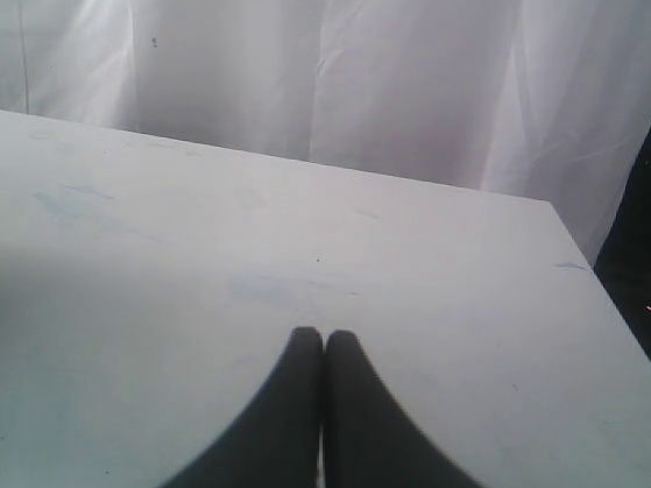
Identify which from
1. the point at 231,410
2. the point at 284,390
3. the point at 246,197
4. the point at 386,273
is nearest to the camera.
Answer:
the point at 284,390

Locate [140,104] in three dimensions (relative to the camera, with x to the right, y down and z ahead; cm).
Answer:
(-26.0, -19.6, 80.1)

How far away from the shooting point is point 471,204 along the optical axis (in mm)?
682

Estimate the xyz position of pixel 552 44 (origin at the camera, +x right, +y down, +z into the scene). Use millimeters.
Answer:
(278, -244, 699)

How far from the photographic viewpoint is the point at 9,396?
35.0 centimetres

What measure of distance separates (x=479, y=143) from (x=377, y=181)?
0.586ft

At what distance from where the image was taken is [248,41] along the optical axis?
0.743 m

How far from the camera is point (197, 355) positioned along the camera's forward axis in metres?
0.401

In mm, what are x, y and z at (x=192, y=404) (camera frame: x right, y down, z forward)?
(-82, 100, 363)

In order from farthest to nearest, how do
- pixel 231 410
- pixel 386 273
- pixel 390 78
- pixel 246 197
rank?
1. pixel 390 78
2. pixel 246 197
3. pixel 386 273
4. pixel 231 410

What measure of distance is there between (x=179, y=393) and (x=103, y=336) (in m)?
0.077

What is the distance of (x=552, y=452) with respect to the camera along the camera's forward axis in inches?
14.50

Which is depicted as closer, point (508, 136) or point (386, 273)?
point (386, 273)

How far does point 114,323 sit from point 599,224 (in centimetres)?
69.0

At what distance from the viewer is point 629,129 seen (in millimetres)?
760

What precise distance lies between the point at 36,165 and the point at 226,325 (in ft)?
1.085

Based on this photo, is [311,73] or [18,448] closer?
[18,448]

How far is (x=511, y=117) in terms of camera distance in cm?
75.8

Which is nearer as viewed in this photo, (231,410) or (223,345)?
(231,410)

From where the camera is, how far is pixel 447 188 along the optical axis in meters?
0.715

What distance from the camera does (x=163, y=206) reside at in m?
0.573

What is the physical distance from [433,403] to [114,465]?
20.0cm

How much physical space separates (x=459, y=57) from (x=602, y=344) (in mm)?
415
